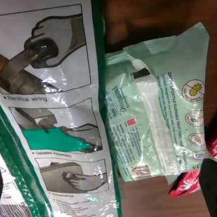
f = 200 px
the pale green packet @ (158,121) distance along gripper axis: 4.2 centimeters.
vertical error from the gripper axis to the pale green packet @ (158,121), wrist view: Up by 0.9 centimeters.
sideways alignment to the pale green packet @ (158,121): Right by 4.1 centimeters.
